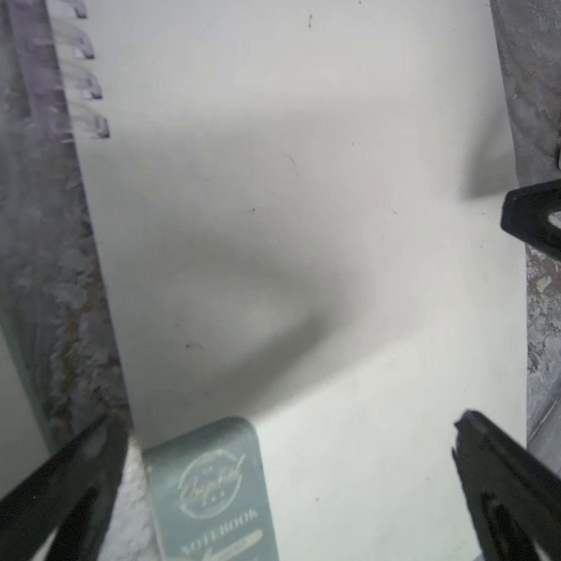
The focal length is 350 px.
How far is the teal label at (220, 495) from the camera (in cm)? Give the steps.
True span ≈ 3.7 cm
Opposite edges: (154, 508), (265, 488)
Apparent span = √((265 - 154)² + (508 - 488)²) = 113 px
Distance = focal length · true span / apparent span = 350 · 3.7 / 113 = 11.5 cm
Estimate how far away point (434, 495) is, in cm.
16.8
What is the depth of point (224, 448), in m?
0.12
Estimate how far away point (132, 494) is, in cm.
10.5
